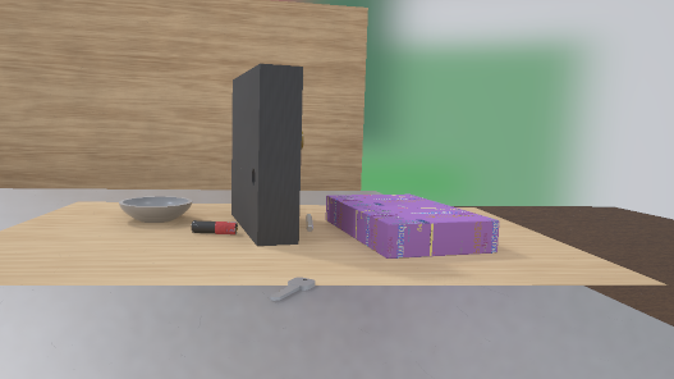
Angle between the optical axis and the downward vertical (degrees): 83°
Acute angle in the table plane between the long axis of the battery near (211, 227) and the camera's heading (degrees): 89°
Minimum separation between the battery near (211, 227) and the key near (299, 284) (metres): 0.172 m
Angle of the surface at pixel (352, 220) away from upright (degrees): 0°
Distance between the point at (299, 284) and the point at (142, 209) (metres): 0.285 m
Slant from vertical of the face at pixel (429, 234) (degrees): 0°
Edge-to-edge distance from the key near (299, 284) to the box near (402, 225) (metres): 0.106 m
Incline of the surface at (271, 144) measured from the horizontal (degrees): 90°
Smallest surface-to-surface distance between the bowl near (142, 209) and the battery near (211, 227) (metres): 0.047 m
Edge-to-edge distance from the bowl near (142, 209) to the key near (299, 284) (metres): 0.257 m
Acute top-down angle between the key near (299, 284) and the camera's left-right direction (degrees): 63°
